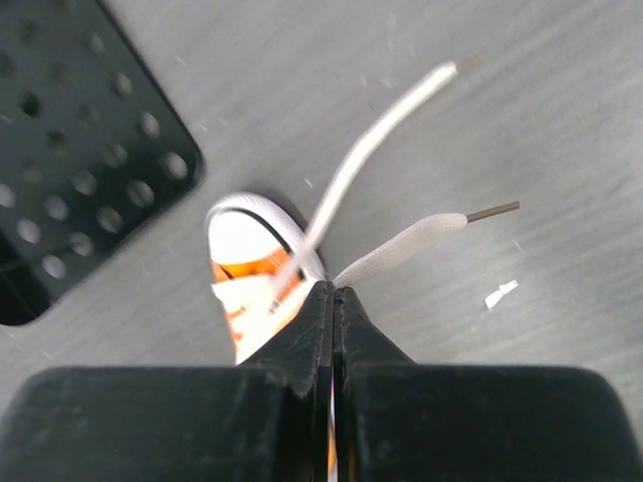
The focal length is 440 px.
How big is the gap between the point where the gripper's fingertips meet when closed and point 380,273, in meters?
0.191

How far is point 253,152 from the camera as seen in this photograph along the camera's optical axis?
35.9cm

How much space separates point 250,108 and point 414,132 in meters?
0.135

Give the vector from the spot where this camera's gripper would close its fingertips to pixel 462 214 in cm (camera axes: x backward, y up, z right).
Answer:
(-14.9, 3.6, 9.4)

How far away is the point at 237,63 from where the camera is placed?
0.347m

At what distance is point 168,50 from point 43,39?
0.124 m

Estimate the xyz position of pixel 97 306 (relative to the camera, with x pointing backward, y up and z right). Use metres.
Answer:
(-0.489, -0.073, -0.246)

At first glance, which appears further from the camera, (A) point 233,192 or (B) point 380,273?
(A) point 233,192

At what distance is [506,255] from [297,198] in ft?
0.538

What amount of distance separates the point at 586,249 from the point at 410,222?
0.117m

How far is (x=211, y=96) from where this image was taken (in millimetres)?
365

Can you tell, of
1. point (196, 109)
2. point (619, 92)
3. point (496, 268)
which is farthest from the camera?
point (196, 109)

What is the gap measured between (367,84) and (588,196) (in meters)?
0.164

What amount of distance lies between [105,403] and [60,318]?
0.574m

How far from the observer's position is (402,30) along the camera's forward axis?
0.289 metres

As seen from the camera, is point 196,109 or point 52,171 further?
point 52,171

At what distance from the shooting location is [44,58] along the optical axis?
15.84 inches

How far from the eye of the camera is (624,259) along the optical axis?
262 millimetres

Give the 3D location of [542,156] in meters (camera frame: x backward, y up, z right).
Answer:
(-0.269, 0.054, 0.141)

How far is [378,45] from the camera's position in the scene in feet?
0.977

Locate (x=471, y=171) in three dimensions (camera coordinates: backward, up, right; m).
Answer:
(-0.290, 0.047, 0.102)

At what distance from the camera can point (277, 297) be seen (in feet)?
1.066

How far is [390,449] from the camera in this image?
3.1 centimetres

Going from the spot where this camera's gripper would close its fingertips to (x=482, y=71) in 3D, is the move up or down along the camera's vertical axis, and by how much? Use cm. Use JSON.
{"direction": "up", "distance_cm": 12.6}

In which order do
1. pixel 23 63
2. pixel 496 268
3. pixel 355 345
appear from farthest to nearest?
pixel 23 63 → pixel 496 268 → pixel 355 345

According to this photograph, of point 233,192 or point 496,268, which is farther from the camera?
point 233,192

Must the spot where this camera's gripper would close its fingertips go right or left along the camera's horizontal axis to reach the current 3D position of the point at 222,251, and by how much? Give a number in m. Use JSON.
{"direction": "left", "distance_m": 0.080}
